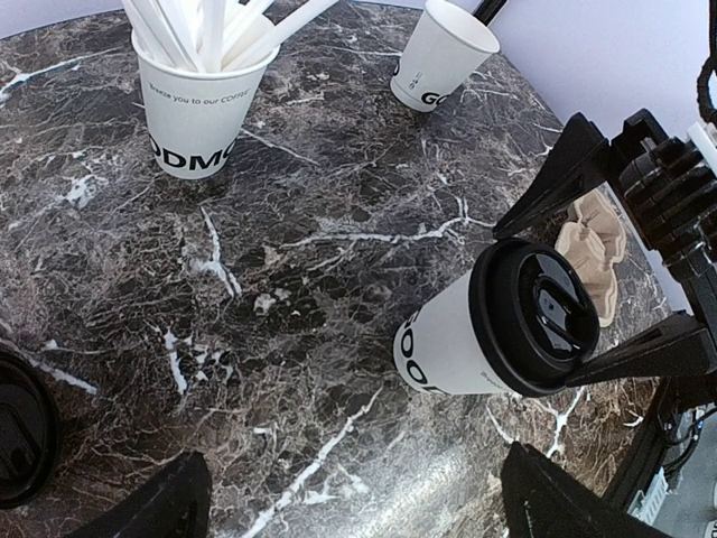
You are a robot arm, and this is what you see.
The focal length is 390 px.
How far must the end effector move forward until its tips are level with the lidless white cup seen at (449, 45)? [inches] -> 12.3 in
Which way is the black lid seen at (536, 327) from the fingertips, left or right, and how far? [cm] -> right: 8.6 cm
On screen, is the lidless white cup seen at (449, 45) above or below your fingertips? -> above
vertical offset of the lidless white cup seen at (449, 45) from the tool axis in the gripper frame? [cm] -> up: 15.5 cm
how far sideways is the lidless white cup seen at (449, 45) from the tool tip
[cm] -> right: 9.1 cm
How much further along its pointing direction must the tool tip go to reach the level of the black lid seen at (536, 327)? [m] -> 0.080 m
